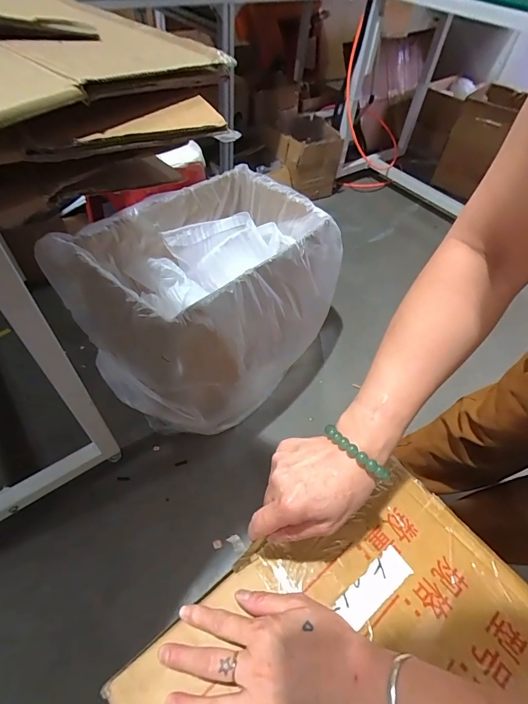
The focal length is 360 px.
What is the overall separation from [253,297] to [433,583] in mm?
598

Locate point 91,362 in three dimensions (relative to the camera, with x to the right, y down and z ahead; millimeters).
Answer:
(-522, 33, 1095)

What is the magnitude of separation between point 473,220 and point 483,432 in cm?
42.8

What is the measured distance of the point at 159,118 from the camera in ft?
0.923

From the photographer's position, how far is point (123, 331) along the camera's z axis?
2.387 ft

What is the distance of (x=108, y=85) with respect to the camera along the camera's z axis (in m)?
0.249

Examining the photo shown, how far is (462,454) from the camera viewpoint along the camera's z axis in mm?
652

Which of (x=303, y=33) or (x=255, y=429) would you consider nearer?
(x=255, y=429)

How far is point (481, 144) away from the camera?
6.100 ft

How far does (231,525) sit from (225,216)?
2.698 feet

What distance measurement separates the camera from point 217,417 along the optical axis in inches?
36.24

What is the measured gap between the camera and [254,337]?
818 millimetres

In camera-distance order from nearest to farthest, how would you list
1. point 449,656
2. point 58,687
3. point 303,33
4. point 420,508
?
point 449,656, point 420,508, point 58,687, point 303,33

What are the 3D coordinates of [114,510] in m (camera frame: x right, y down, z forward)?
(-0.352, 0.375, 0.855)

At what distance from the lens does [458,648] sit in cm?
31.4

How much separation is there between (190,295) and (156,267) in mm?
152

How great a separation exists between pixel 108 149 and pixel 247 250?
0.746m

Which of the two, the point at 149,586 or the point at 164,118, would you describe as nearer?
the point at 164,118

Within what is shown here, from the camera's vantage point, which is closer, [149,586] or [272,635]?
[272,635]

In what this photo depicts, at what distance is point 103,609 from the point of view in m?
0.747

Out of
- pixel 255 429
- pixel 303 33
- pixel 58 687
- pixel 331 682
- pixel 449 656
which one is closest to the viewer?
pixel 331 682

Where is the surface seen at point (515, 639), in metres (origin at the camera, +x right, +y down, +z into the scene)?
(0.222, 0.254, 0.320)
